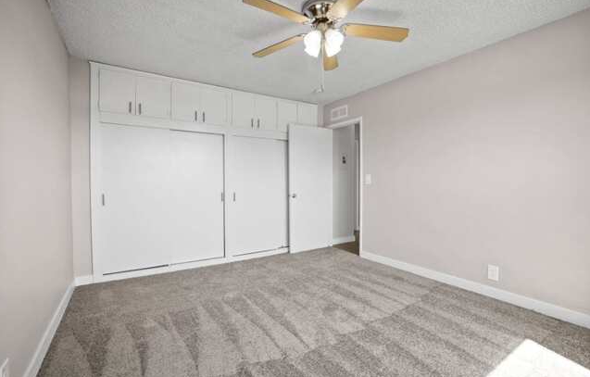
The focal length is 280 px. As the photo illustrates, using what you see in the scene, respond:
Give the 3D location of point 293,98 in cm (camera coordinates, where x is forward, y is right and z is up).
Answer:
(438, -3, 142)

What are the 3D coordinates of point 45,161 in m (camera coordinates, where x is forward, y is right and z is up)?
(1.99, -1.80, 0.19)

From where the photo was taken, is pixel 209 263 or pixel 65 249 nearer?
pixel 65 249

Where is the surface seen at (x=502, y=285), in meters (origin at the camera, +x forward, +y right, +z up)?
(2.59, 1.93, -0.91)

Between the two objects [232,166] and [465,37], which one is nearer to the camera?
[465,37]

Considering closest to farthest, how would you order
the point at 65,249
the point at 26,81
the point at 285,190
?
the point at 26,81
the point at 65,249
the point at 285,190

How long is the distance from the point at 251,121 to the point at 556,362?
3.83 m

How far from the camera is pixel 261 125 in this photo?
13.6ft

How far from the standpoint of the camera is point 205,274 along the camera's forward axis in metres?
3.35

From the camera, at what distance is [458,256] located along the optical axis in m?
2.94

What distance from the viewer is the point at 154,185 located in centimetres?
334

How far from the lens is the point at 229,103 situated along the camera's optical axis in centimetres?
386

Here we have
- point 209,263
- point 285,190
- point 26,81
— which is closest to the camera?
point 26,81

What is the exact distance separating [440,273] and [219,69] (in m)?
3.40

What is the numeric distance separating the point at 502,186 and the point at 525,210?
27cm

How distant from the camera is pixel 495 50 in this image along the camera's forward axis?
261 cm

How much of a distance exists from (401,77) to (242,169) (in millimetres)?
2424

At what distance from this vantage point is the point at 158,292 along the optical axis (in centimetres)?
281

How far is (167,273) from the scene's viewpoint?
3.39 metres

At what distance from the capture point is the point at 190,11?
212 centimetres

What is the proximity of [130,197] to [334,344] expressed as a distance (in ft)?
8.93

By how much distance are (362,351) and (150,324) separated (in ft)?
5.31

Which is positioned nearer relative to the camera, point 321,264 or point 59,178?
point 59,178
